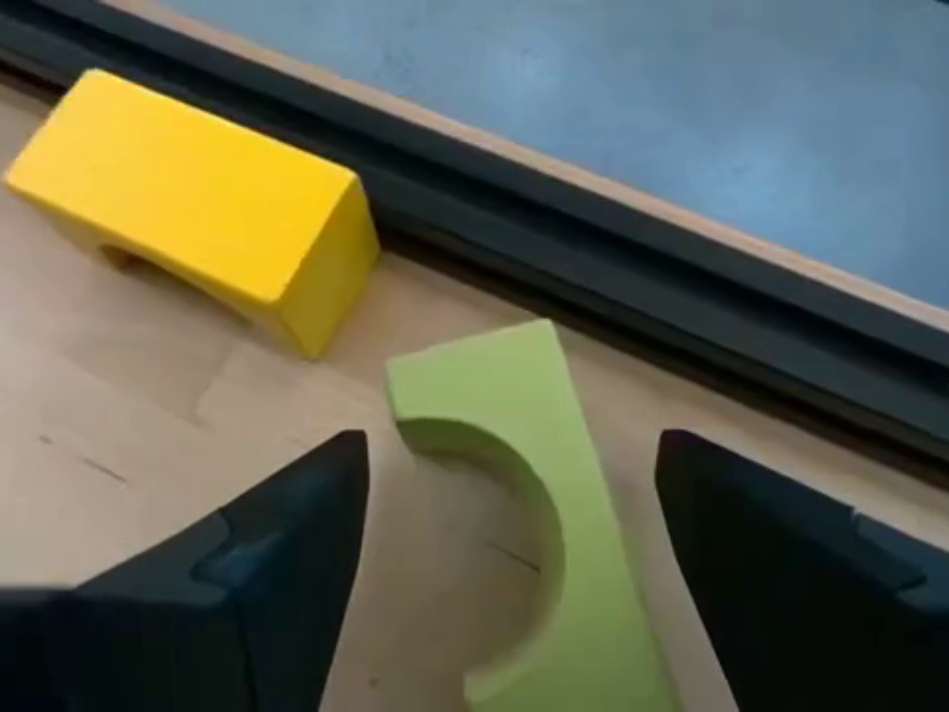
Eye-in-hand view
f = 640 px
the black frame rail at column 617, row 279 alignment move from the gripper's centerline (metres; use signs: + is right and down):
[+0.019, -0.026]
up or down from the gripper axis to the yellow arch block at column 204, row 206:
up
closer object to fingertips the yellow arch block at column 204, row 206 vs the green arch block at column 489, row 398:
green arch block
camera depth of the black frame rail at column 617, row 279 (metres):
0.118
